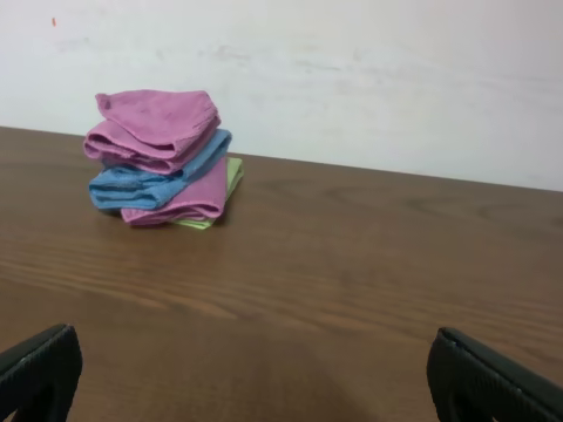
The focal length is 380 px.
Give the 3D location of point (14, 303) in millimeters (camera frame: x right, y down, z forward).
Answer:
(-226, 78, 303)

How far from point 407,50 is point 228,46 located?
26.8cm

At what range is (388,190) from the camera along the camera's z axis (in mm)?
562

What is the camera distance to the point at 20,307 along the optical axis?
0.299 meters

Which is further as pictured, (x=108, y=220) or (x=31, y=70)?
(x=31, y=70)

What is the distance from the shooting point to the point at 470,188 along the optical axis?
60.1 cm

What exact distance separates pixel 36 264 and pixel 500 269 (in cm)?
47.6

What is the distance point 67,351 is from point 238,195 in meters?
0.421

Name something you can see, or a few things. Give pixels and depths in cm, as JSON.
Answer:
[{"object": "folded blue cloth", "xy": [155, 185], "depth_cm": 38.6}]

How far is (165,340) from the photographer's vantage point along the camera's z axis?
29.2 centimetres

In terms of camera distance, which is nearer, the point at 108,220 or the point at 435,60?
the point at 108,220

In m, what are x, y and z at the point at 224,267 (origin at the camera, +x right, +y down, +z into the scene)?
(-0.057, 0.057, 0.376)

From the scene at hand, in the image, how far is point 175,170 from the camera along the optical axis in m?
0.389

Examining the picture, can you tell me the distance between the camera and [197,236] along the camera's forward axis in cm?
41.6

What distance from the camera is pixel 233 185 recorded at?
512mm

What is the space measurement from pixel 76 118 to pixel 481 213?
2.201 ft

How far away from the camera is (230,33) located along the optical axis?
577 mm

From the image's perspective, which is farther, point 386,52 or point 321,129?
point 321,129
